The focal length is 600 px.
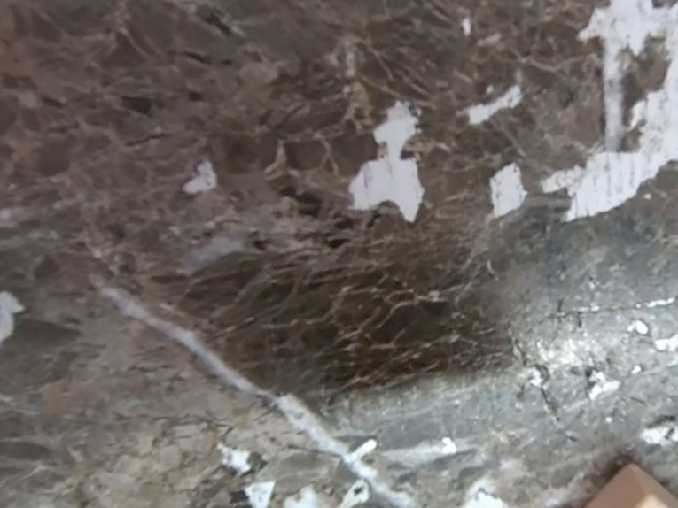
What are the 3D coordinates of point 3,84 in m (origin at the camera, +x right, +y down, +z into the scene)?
(-0.056, -0.028, 0.129)

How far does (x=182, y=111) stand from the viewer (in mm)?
126

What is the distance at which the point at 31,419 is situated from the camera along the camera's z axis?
0.480 feet

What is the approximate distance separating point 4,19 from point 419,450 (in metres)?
0.11

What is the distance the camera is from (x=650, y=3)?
108 mm

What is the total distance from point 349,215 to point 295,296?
0.02 metres

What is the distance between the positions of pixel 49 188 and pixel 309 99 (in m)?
0.05

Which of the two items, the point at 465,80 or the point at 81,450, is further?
the point at 81,450

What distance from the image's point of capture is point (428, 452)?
0.14m

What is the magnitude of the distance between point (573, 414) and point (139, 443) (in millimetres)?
96

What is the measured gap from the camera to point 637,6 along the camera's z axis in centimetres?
10.8

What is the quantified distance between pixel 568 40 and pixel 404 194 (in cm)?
4.3

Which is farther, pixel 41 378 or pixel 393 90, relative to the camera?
pixel 41 378

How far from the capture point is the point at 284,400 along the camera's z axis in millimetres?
139

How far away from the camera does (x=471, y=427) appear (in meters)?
0.14

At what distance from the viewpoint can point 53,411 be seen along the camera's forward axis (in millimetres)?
145

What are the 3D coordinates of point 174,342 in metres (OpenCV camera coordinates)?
(-0.032, 0.018, 0.138)

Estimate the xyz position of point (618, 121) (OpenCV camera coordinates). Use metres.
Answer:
(0.057, -0.026, 0.114)

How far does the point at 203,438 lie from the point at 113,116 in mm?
64

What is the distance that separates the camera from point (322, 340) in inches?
5.28
